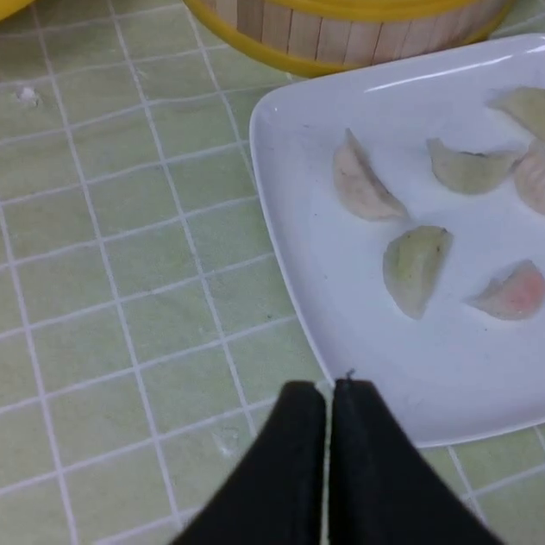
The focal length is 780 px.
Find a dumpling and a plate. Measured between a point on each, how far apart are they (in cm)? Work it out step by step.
Dumpling: pixel (416, 253), depth ≈ 42.4 cm
Plate: pixel (477, 375), depth ≈ 41.8 cm
Difference in the image plane ≈ 7.3 cm
Depth difference = 42.4 - 41.8 = 0.6 cm
Total distance = √(difference in the image plane² + depth difference²) = √(7.3² + 0.6²) = 7.3 cm
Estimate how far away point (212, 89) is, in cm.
49.1
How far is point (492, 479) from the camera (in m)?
0.39
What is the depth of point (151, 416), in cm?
39.9
